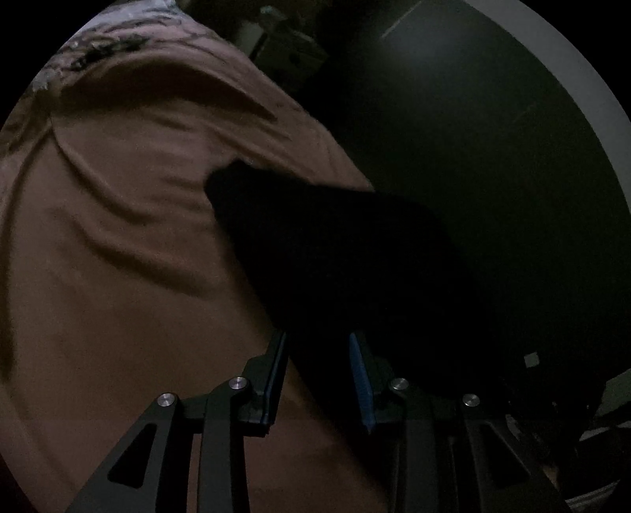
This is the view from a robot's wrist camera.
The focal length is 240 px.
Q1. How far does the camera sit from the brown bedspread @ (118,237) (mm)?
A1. Looking through the camera, the brown bedspread @ (118,237) is about 125 mm away.

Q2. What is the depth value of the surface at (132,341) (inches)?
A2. The z-distance from the camera to the surface at (132,341) is 4.3 in.

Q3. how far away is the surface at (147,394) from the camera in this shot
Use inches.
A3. The depth of the surface at (147,394) is 3.9 in.

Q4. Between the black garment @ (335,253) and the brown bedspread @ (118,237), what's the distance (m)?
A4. The Euclidean distance from the black garment @ (335,253) to the brown bedspread @ (118,237) measures 0.170 m.

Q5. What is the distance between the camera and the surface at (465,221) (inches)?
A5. The surface at (465,221) lies at roughly 33.4 in from the camera.

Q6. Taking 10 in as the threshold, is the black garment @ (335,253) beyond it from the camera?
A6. no

